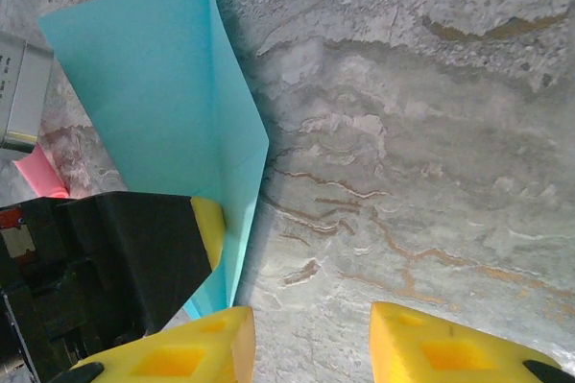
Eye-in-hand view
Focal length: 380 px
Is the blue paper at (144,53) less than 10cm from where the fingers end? no
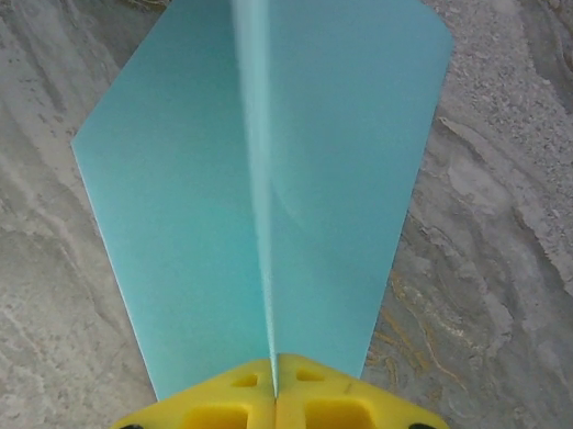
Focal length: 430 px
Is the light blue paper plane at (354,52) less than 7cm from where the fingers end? no
